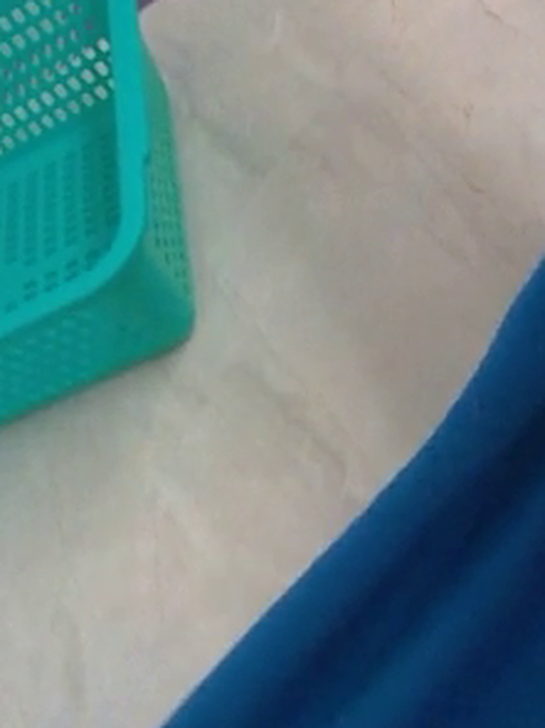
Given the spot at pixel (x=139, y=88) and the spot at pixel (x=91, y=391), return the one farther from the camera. The spot at pixel (x=91, y=391).
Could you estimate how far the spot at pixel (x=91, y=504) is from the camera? 0.498 meters.
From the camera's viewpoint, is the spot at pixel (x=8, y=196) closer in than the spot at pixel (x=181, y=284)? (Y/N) N.
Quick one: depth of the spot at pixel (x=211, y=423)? 0.482 meters.
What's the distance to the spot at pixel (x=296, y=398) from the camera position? 0.463 meters.
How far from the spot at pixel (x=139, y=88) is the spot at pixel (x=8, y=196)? 0.217 meters.
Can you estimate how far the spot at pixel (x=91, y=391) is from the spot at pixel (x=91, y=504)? 0.064 meters.
